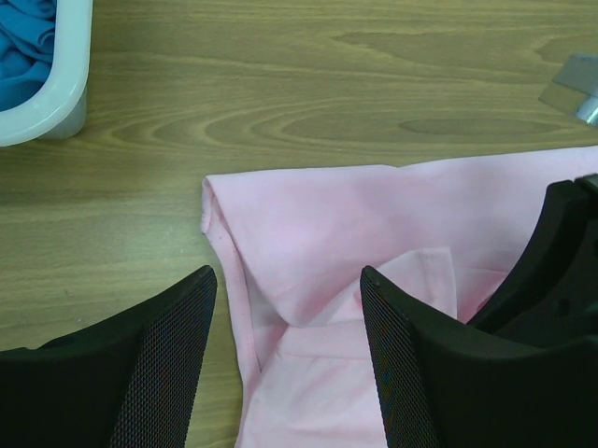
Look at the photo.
Is the white basket near (52, 114) to the gripper's left or to its right? left
How far must the arm move sideways so the gripper is aligned with the light pink fabric t-shirt near (445, 226)? Roughly is fine. Write numbers in words. twelve centimetres right
